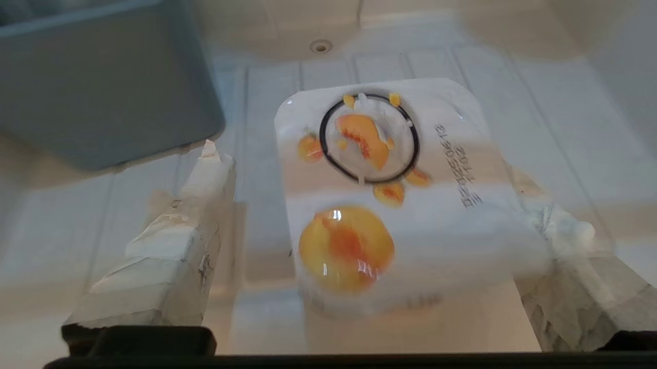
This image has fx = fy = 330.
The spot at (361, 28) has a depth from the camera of 34.9 centimetres.
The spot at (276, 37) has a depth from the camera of 35.1 centimetres.
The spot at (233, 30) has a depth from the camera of 35.1 centimetres.
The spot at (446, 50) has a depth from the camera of 32.9 centimetres.
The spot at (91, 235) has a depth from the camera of 25.2 centimetres.
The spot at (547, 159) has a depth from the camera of 26.3 centimetres.
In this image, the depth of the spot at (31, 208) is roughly 26.4 centimetres.
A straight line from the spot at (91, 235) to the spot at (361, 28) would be 31.1 centimetres long.
